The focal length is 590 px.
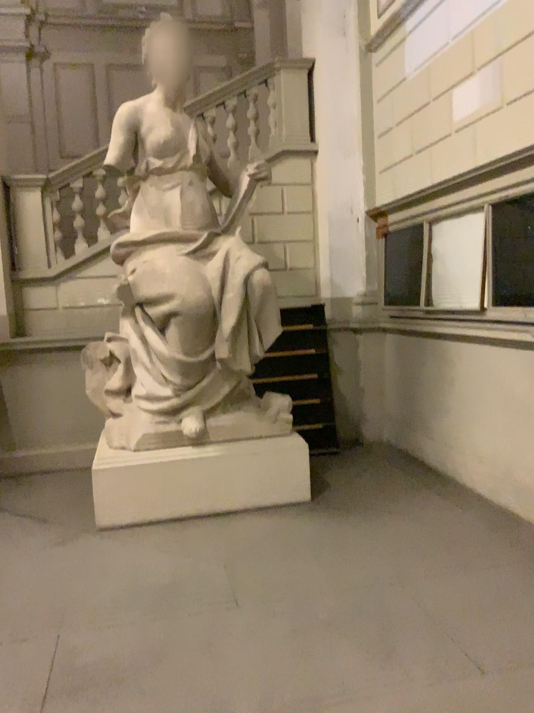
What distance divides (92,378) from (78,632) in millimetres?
2323

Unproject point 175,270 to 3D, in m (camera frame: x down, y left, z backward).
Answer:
(-0.54, 0.63, -4.11)

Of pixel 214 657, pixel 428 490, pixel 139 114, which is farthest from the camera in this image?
pixel 428 490

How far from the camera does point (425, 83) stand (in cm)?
492

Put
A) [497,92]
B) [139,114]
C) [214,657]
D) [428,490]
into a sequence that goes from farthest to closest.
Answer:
1. [428,490]
2. [139,114]
3. [497,92]
4. [214,657]

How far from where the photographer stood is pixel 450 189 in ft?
14.9

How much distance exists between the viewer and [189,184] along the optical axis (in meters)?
4.48

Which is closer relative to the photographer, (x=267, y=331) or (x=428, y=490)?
(x=267, y=331)

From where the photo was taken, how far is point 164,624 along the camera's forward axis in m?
2.96

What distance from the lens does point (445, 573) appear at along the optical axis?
3348 millimetres

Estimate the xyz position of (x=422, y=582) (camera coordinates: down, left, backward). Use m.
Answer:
(1.28, -0.86, -3.26)

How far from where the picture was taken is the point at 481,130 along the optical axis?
4.13 meters

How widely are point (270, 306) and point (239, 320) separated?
249mm

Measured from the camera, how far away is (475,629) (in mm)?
2781

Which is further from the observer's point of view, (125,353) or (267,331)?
(125,353)

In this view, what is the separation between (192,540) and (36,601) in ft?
3.49

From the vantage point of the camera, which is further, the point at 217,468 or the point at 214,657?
the point at 217,468

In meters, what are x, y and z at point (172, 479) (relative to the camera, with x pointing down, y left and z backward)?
(0.94, 0.67, -4.27)

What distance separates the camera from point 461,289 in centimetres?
463

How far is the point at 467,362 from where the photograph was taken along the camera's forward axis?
458cm

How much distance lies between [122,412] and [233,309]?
1248 millimetres

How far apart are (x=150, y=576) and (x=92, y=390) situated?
73.8 inches

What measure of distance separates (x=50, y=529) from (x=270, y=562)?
69.0 inches
